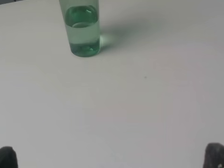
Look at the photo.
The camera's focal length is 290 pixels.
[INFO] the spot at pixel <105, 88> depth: 446mm.
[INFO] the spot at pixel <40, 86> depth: 462mm.
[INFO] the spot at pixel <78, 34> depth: 478mm.
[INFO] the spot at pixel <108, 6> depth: 613mm.
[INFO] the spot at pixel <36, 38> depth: 560mm.
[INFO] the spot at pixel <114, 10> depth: 604mm.
